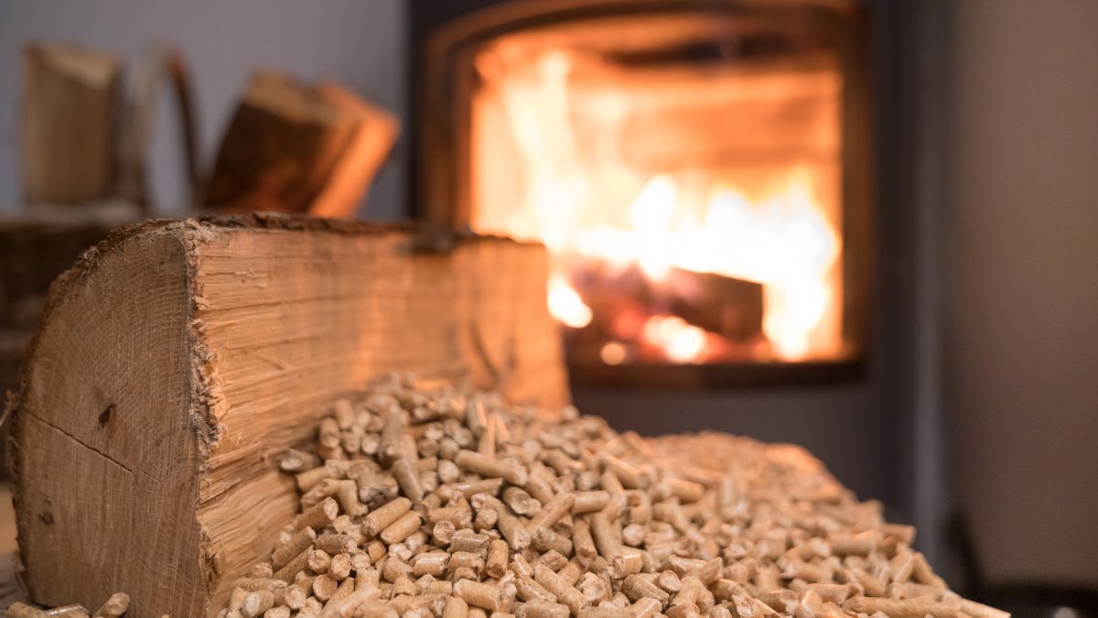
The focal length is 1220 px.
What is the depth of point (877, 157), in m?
1.176
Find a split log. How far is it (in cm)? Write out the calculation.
Location: (298, 149)
Edge pixels: (213, 171), (395, 125)
Apparent size = sqrt((395 - 213)**2 + (171 - 125)**2) = 188 px
Physical size ~ 16.6 cm
Depth = focal length * physical size / apparent size = 1220 * 16.6 / 188 = 107.7 cm
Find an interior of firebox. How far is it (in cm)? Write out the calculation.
Location: (670, 181)
Edge pixels: (479, 47), (851, 346)
Apparent size = sqrt((851 - 479)**2 + (346 - 47)**2) = 477 px
Physical size ~ 48.0 cm
Depth = focal length * physical size / apparent size = 1220 * 48.0 / 477 = 122.8 cm
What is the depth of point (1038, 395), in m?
0.803
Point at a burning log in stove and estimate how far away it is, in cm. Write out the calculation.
Location: (666, 313)
Edge pixels: (592, 311), (761, 318)
Apparent size = sqrt((761 - 592)**2 + (318 - 311)**2) = 169 px
Physical size ~ 16.6 cm
Depth = focal length * physical size / apparent size = 1220 * 16.6 / 169 = 119.8 cm
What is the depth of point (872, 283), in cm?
117.0
